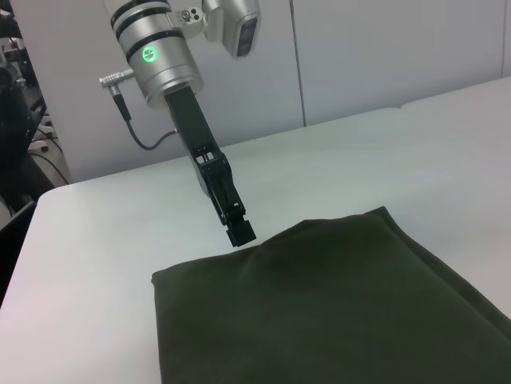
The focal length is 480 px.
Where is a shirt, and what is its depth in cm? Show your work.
Position in the image: (335, 304)
Opposite edges: (155, 295), (482, 295)
Size in the image = 482 - 155 = 327 px
Real size ~ 26.8 cm
Depth = focal length * real size / size in the image = 480 * 26.8 / 327 = 39.3 cm
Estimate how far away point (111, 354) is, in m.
0.376
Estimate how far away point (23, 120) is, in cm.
130.3
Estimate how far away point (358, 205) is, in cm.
53.1
